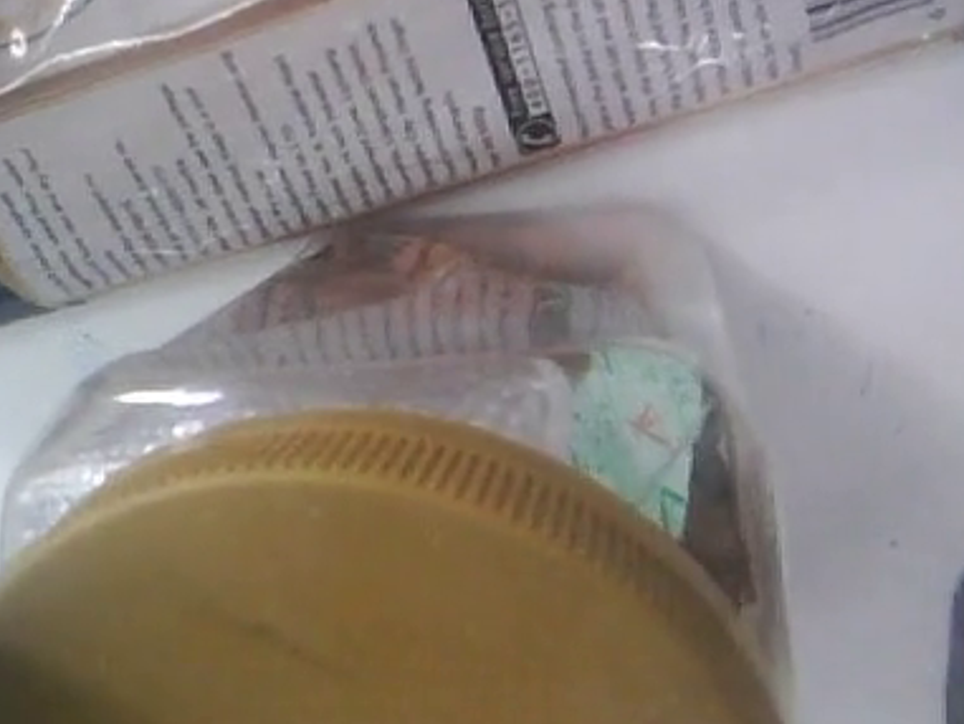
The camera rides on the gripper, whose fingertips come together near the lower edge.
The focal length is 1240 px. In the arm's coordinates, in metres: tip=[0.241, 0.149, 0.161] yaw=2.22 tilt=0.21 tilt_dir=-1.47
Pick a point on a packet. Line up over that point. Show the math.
Packet: at (421, 21)
Where the gripper would land: (435, 696)
Offset right in the image: about -0.025 m
Offset up in the image: about 0.064 m
Image right, in the arm's axes = (cos(yaw), sin(yaw)) = (cos(2.22), sin(2.22)) = (-0.605, 0.797)
Image up, in the arm's axes = (-sin(yaw), cos(yaw)) = (-0.797, -0.605)
Move = offset right * image right + offset up * image up = -0.025 * (-0.605, 0.797) + 0.064 * (-0.797, -0.605) = (-0.036, -0.059) m
Goal = tip + move = (0.241, 0.149) + (-0.036, -0.059) = (0.205, 0.090) m
Length of the move = sqrt((-0.036)^2 + (-0.059)^2) = 0.069 m
Lined up already (within 0.02 m)? 0.069 >= 0.02, so no
